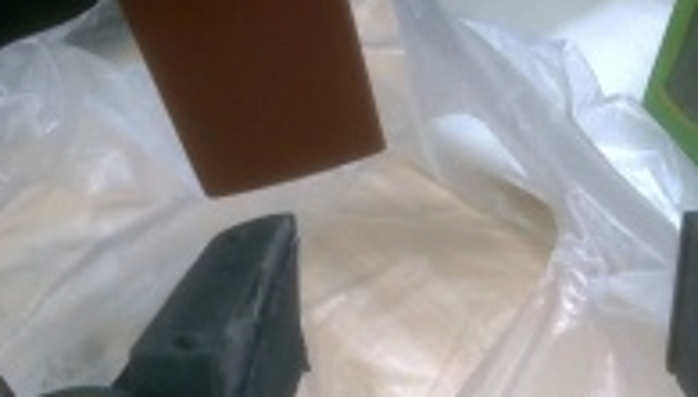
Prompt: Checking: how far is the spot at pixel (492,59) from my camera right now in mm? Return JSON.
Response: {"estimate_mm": 247}

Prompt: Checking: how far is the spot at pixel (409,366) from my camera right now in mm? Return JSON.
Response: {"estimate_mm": 278}

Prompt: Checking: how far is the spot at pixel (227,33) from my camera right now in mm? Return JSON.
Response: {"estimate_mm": 178}

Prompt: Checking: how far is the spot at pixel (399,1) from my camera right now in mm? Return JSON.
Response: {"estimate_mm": 273}

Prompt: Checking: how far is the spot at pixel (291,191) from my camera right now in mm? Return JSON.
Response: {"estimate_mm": 312}

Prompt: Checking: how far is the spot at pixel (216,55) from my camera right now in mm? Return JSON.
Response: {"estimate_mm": 181}

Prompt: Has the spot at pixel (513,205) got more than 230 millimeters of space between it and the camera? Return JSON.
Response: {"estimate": true}

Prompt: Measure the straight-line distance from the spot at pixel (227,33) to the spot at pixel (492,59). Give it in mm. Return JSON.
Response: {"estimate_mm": 100}

